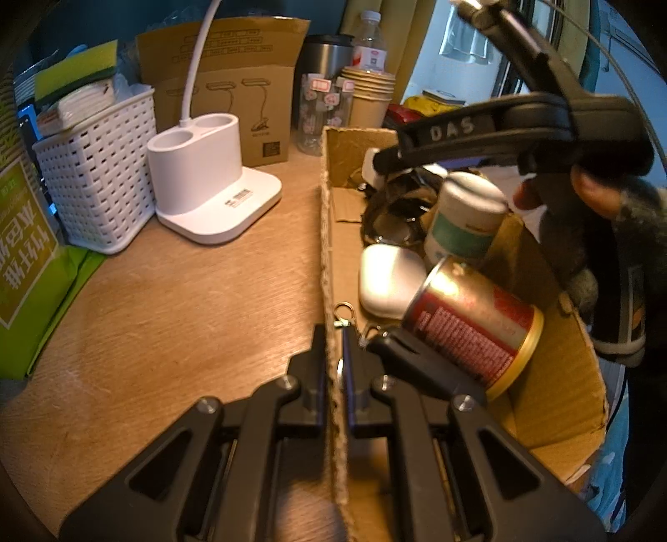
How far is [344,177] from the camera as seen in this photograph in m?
0.241

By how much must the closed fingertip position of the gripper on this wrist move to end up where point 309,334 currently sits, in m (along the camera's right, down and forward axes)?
(-0.012, 0.003, 0.015)

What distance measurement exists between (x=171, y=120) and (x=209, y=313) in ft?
0.638

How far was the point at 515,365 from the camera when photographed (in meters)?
0.083

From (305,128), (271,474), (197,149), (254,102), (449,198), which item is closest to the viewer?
(271,474)

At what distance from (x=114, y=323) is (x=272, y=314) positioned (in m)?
0.114

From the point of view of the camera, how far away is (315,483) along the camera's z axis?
9.0cm

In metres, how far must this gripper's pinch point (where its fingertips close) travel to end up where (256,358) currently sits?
0.043

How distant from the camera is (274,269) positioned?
0.174 meters

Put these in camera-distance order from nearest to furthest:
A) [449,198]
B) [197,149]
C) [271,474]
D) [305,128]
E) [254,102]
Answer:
[271,474] → [449,198] → [197,149] → [254,102] → [305,128]

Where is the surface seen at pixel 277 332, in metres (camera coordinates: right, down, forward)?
(-0.031, 0.037, 0.143)

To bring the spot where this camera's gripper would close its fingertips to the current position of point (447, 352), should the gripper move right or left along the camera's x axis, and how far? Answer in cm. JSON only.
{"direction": "right", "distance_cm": 5.3}

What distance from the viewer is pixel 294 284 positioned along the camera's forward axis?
0.551 feet

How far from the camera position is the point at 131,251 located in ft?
0.545

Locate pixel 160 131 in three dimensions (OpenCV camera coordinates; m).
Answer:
(-0.168, -0.136, 0.183)

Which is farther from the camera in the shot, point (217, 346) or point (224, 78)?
point (224, 78)

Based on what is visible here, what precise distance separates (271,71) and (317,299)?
0.747 feet

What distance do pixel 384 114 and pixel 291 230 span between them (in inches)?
9.37

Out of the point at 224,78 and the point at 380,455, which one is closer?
the point at 380,455

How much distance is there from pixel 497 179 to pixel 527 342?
0.383 meters

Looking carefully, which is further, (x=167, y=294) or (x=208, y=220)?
(x=208, y=220)

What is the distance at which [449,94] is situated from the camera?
1.282 ft

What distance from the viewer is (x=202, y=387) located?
114 millimetres

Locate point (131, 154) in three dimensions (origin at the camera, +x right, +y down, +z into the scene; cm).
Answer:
(-16.1, -9.3, 14.4)

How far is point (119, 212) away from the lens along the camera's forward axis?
0.149 m

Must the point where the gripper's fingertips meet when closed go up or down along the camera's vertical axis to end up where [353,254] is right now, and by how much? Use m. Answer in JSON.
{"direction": "up", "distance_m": 0.046}

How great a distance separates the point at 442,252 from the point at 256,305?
120 millimetres
